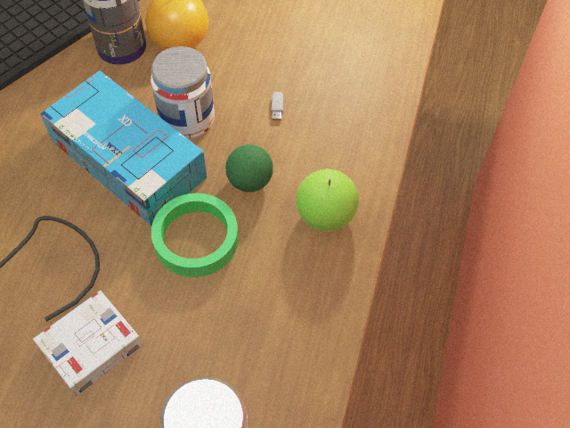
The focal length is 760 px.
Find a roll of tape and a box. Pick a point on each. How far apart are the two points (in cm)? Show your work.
Roll of tape: pixel (188, 207), depth ~ 89.6 cm
Box: pixel (125, 145), depth ~ 88.8 cm
Gap in the image plane ~ 10.2 cm
Depth gap = 89.6 - 88.8 = 0.8 cm
Total distance = sqrt(gap in the image plane**2 + depth gap**2) = sqrt(10.2**2 + 0.8**2) = 10.2 cm
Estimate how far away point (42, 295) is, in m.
0.849
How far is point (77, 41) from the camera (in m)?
1.050
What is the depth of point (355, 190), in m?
0.865
